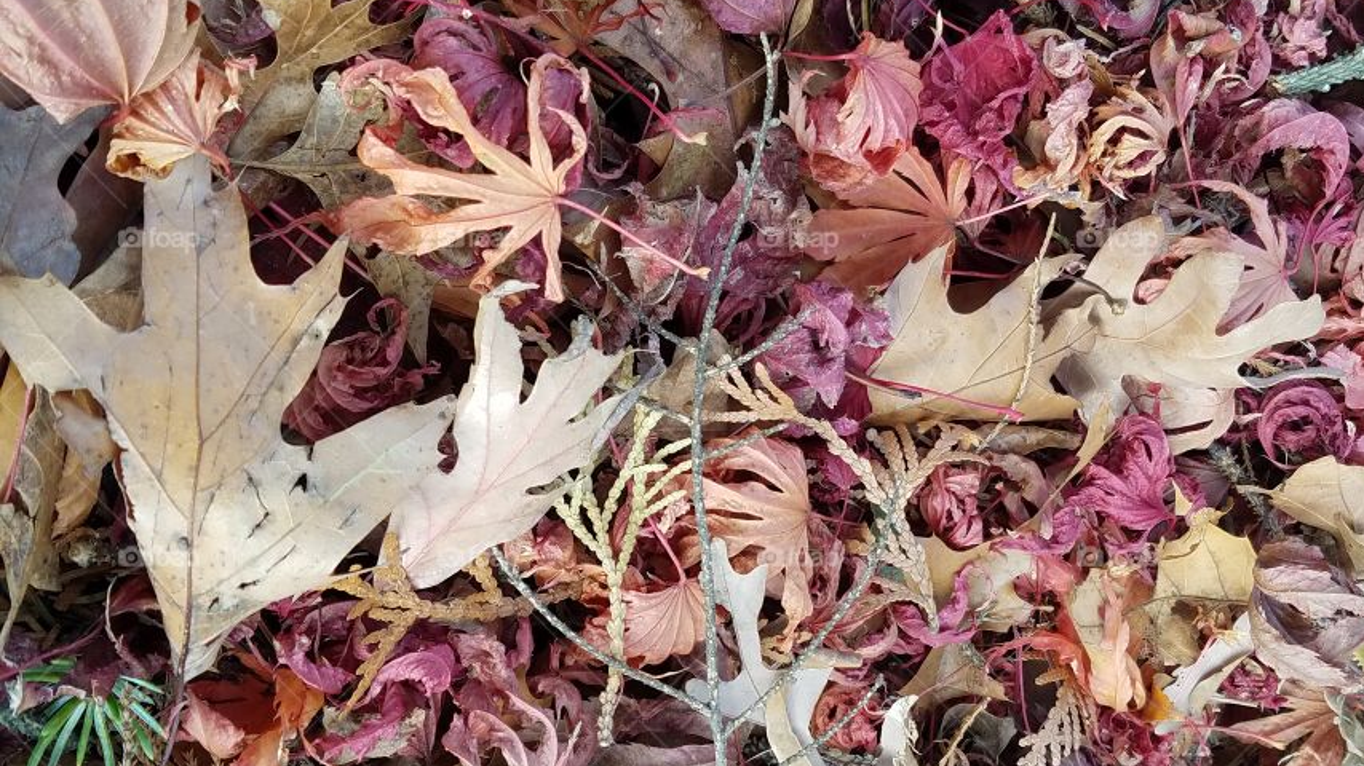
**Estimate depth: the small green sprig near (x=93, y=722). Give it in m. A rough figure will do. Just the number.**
0.40

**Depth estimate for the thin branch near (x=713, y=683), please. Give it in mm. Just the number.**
414

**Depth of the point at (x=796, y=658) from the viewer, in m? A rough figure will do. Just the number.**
0.44

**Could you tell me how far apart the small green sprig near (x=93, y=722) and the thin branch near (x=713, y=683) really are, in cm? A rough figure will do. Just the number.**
15

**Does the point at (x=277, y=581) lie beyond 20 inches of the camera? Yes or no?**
No.

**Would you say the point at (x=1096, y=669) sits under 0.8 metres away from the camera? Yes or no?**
Yes.

